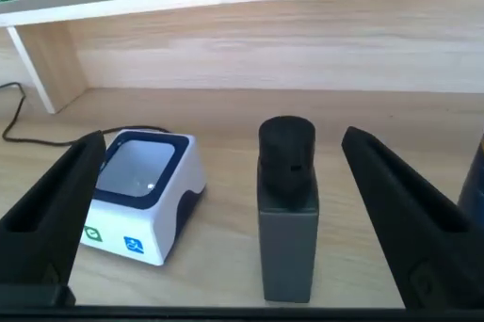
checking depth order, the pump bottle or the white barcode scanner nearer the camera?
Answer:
The pump bottle
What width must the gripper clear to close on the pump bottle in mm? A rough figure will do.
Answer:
31 mm
